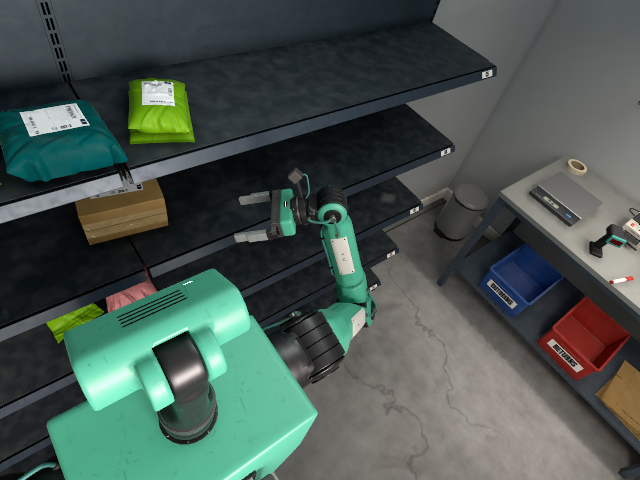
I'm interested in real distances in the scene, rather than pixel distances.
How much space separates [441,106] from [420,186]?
750 mm

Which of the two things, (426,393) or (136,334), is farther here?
(426,393)

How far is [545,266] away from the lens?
2.59 metres

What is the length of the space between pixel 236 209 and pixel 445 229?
2109 millimetres

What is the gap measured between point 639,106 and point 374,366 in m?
1.95

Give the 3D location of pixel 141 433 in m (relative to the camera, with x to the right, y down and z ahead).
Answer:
(-0.243, 0.264, 0.566)

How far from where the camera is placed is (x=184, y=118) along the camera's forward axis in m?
0.91

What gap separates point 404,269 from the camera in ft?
9.33

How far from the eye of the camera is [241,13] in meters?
1.14

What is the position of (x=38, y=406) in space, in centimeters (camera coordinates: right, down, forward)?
(-101.7, 60.1, 149.9)

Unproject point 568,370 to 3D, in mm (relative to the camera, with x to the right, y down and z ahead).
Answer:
(1371, 720, 2291)

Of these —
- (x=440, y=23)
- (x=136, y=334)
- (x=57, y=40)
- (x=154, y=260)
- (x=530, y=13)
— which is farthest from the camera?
(x=530, y=13)

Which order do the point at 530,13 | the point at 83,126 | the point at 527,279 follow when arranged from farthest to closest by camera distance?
the point at 527,279, the point at 530,13, the point at 83,126

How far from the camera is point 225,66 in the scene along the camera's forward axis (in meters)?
1.16

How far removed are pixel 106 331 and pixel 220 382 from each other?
23.9cm

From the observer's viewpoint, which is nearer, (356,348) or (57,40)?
(57,40)

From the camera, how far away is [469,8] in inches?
72.32

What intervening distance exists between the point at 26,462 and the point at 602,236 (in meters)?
2.77

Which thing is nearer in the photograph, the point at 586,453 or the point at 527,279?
the point at 586,453

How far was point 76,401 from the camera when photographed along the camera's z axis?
1532 millimetres

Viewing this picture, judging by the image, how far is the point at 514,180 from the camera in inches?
112.05

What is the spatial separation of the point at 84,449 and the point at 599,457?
268.4 cm

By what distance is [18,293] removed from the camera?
1008 millimetres
